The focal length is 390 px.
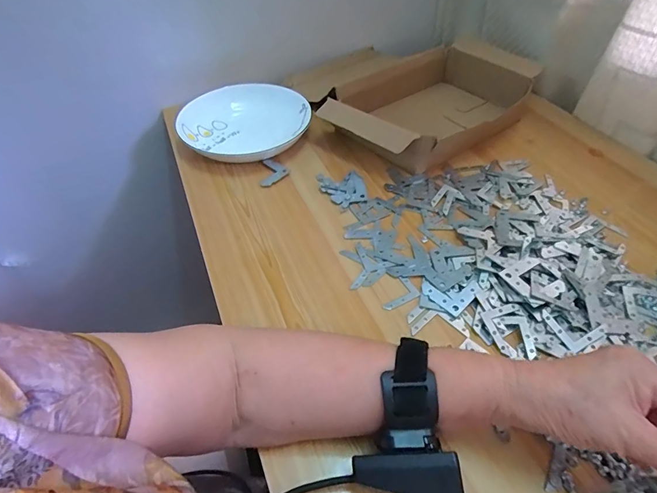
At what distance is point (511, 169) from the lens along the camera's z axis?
545 mm

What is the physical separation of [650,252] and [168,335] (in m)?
0.504

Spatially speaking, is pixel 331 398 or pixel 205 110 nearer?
pixel 331 398

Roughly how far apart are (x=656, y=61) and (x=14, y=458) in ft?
2.360

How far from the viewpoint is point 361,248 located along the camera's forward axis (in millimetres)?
444

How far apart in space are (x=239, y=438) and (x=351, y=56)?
769 mm

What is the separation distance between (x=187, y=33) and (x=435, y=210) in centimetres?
40.4

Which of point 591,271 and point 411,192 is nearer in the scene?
point 591,271

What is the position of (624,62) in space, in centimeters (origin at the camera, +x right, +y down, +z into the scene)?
(39.8, -24.9, 54.0)

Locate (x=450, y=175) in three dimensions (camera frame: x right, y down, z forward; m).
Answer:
(0.165, -0.098, 0.539)

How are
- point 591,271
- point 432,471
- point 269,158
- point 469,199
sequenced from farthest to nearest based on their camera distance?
point 269,158 → point 469,199 → point 591,271 → point 432,471

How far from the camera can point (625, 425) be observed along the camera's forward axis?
0.224 meters

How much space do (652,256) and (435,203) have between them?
23.4 centimetres

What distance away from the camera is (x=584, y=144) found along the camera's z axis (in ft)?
1.985

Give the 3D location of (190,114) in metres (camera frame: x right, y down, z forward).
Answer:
(-0.233, -0.221, 0.634)

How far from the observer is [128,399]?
21.2cm

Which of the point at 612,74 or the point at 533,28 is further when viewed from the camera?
the point at 533,28

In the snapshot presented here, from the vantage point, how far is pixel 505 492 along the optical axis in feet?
0.931

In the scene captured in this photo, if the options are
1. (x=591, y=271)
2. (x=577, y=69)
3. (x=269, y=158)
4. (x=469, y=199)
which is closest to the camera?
(x=591, y=271)

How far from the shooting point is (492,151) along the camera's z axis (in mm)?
584

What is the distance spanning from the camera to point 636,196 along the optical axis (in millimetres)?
525

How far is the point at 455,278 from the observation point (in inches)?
16.11

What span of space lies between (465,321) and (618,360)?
0.471 ft
